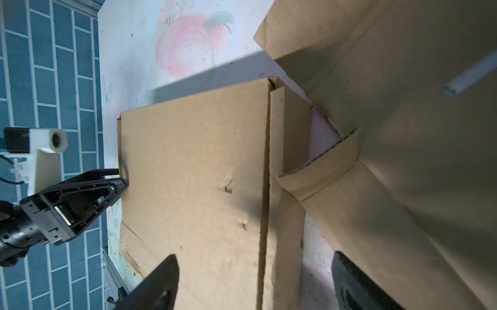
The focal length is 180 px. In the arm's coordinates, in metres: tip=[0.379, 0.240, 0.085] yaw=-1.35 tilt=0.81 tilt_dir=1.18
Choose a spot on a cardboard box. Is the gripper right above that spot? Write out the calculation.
Cardboard box: at (207, 146)
Spot straight below the gripper: (268, 249)
Error right in the picture: about -0.055 m
Error up in the picture: about 0.061 m
Picture right, in the arm's axes = (cos(yaw), sin(yaw)) = (cos(-1.35), sin(-1.35)) = (0.219, -0.976)
Picture up, in the arm's axes = (-sin(yaw), cos(yaw)) = (0.976, 0.219)
Move = error right * picture right + error up * picture up = -0.055 * (0.219, -0.976) + 0.061 * (0.976, 0.219) = (0.047, 0.067) m
New position = tip + move = (0.379, 0.240) + (0.047, 0.067) = (0.426, 0.307) m
Length of the move = sqrt(0.047^2 + 0.067^2) = 0.082 m
Lined up (within 0.02 m)? 0.082 >= 0.02, so no
